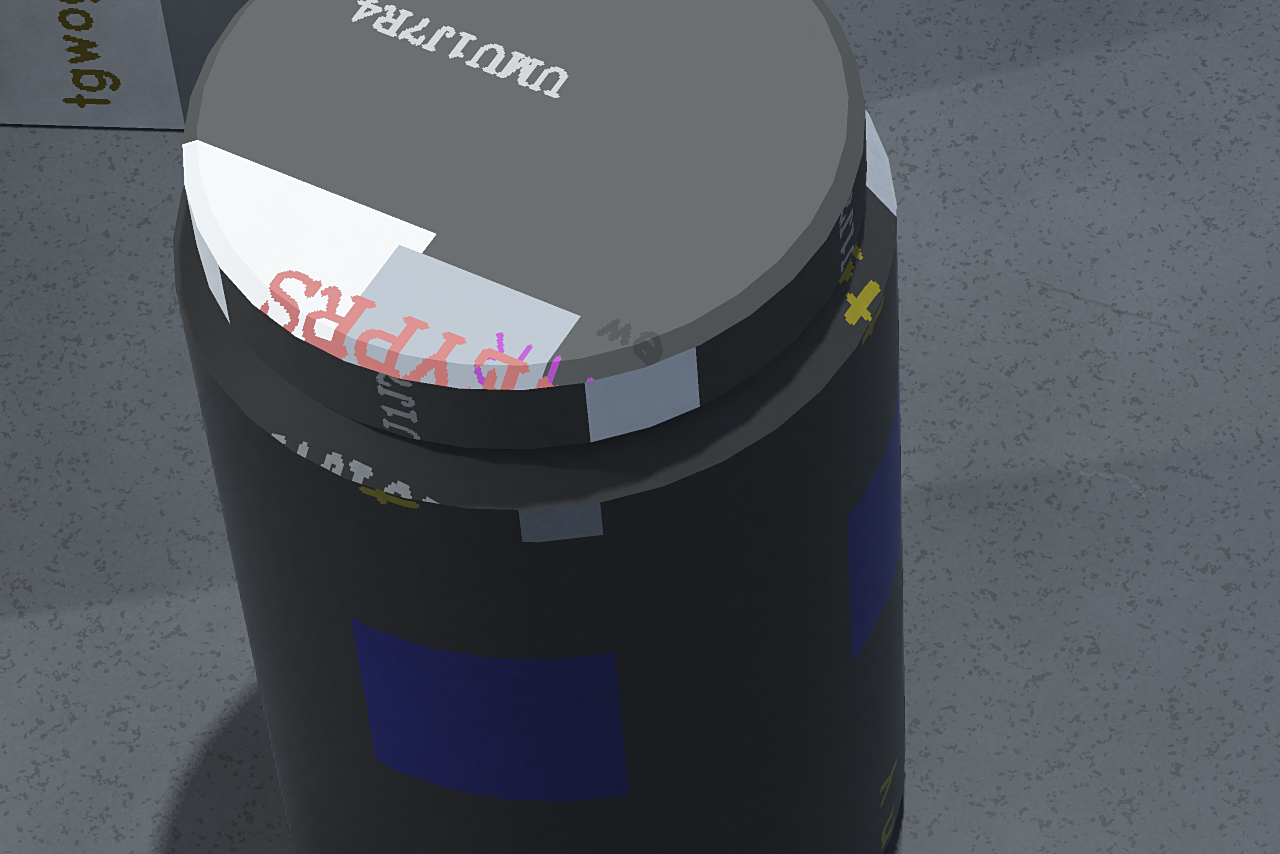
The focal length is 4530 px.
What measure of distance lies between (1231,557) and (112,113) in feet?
0.650

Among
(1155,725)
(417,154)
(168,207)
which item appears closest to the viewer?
(417,154)

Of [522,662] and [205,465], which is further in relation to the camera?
[205,465]

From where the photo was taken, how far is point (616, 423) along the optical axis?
52.7cm

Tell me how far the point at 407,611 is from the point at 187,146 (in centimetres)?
6.2

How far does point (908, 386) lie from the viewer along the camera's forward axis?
69.8 centimetres

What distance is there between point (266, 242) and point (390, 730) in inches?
2.97

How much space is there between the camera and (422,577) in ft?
1.788

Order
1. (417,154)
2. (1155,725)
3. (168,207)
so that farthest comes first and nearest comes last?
(168,207), (1155,725), (417,154)

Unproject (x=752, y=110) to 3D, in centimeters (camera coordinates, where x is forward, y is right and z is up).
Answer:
(54.1, 1.3, 3.8)

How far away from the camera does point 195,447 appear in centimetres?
69.8

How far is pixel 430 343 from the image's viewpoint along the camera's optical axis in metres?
0.522

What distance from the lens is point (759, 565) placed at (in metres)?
0.554

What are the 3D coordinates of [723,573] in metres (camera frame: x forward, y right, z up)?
(0.551, 0.010, -0.018)

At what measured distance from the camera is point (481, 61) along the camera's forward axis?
1.801ft

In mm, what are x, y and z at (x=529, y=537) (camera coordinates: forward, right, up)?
(535, -13, -13)

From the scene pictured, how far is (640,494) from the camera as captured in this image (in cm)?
53.2

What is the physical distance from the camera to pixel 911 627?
66.9 centimetres

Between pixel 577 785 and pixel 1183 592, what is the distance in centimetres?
13.1

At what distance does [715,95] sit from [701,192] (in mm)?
16

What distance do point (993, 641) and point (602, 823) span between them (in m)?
0.103

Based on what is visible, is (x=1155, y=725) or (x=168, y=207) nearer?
(x=1155, y=725)
